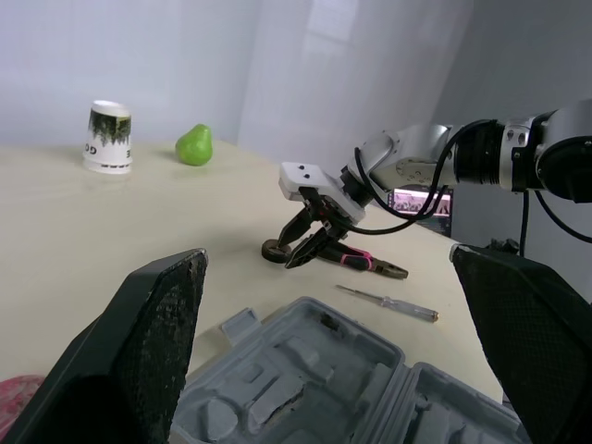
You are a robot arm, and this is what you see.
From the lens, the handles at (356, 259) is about 51.4 cm away.
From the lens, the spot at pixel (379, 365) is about 31.5 cm away.
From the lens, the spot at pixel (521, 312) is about 7.2 cm away.
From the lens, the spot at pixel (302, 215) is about 45.6 cm away.
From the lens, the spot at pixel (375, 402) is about 27.7 cm away.
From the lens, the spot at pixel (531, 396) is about 7.0 cm away.
